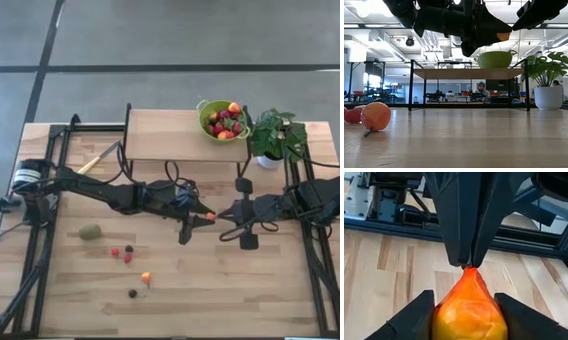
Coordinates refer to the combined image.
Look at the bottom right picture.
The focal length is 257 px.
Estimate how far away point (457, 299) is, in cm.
9.0
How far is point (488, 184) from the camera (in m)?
0.115
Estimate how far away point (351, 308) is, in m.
0.309
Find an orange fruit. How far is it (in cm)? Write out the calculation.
Location: (468, 326)
Opposite edges: (434, 313), (503, 317)
Apparent span = √((503 - 434)² + (317 - 313)²) = 69 px
Actual span ≈ 2.4 cm
Distance from the camera = focal length · actual span / apparent span = 257 · 2.4 / 69 = 8.9 cm
